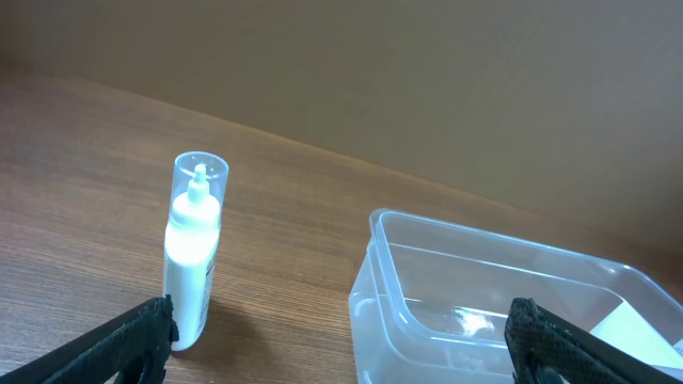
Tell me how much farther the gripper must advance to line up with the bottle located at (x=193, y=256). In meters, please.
around 0.090 m

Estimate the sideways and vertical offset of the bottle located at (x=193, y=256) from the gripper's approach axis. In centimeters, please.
left 8.5 cm, down 4.7 cm

